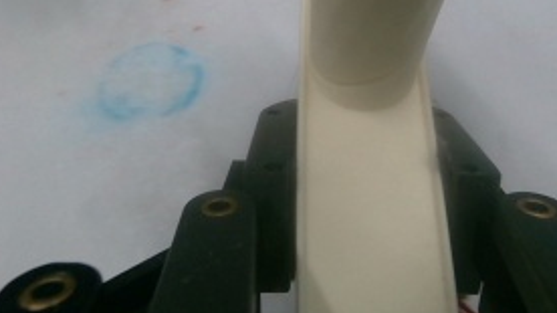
The physical width of the blue chalk circle seen at (152, 81) comes out to 1.9 inches.
